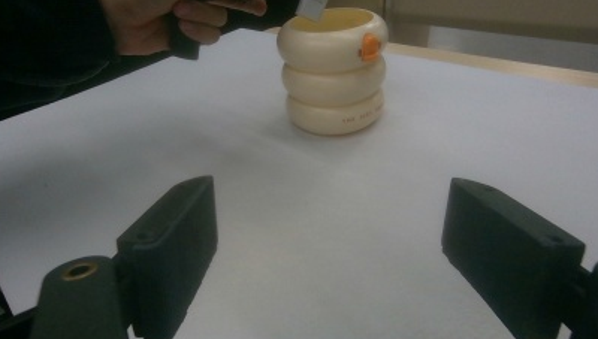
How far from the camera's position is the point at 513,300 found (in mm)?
75

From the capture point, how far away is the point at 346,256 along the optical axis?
227 mm

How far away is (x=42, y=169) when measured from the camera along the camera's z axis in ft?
1.126

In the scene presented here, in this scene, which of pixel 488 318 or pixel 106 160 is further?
pixel 106 160

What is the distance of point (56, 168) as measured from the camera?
34.4cm

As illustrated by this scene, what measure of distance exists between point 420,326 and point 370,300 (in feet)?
0.103

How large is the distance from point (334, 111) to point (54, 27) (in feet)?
0.751

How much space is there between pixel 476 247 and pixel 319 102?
241mm

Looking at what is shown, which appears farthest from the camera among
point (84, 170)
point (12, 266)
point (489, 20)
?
point (489, 20)

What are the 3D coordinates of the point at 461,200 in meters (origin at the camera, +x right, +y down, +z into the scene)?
(0.046, 0.009, 0.092)

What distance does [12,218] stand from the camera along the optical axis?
29.1 centimetres

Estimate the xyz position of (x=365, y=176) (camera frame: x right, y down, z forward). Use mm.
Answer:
(58, 7, 286)

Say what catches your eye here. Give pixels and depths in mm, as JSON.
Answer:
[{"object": "cream holder", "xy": [332, 69], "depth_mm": 288}]

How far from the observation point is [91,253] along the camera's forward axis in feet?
0.827

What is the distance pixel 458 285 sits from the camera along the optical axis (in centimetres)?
20.0

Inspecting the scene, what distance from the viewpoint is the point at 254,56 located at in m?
0.523

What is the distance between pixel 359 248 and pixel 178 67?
42.8 centimetres

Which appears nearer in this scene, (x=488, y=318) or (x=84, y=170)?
(x=488, y=318)
